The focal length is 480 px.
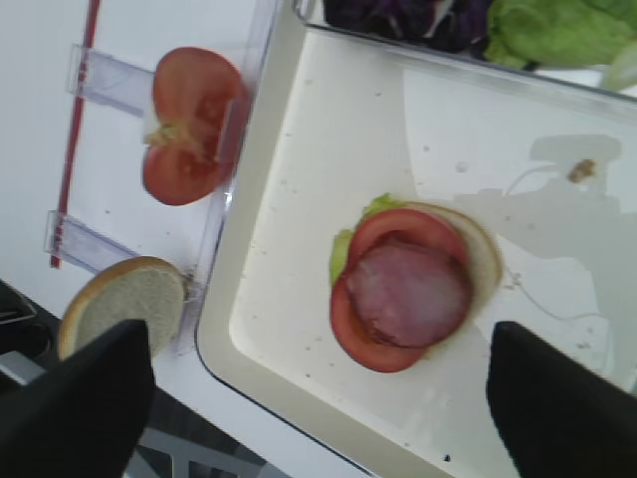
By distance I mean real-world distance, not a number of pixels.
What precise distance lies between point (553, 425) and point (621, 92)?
192mm

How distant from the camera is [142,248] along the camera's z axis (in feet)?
1.258

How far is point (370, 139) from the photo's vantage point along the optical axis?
0.284 metres

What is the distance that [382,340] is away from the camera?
26.1 centimetres

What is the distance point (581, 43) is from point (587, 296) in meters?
0.120

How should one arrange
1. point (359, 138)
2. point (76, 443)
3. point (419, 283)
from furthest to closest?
point (359, 138) → point (419, 283) → point (76, 443)

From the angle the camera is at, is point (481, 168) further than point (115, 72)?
No

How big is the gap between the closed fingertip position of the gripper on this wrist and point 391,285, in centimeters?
13.4

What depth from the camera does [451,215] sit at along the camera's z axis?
259mm

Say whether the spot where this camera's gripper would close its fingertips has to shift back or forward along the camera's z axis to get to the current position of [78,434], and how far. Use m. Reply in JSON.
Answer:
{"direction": "back", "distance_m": 0.033}

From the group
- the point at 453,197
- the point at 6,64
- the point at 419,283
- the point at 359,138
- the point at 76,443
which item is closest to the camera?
the point at 76,443

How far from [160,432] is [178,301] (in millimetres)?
202

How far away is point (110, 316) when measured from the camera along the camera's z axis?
0.311 metres

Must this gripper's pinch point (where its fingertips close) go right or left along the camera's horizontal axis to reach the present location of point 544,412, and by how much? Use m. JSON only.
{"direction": "right", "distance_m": 0.043}

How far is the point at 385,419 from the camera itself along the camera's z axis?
0.304m

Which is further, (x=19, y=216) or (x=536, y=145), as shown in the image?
(x=19, y=216)

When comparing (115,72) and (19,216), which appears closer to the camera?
(115,72)

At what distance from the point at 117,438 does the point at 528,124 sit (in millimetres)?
226

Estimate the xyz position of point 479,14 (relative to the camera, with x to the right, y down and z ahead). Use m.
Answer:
(0.072, -0.095, 0.223)

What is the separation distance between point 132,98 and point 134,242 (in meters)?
0.111

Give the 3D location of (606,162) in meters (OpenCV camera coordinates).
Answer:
(0.135, -0.029, 0.232)

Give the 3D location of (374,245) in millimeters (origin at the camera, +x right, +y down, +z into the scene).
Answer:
(28, 11, 257)

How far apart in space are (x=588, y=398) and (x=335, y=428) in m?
0.248

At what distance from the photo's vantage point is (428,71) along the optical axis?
10.43 inches

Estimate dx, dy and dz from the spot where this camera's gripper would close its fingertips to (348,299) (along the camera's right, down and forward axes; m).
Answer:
(0.016, 0.009, 0.151)

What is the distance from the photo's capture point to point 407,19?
242 mm

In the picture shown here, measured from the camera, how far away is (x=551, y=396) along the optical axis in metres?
0.091
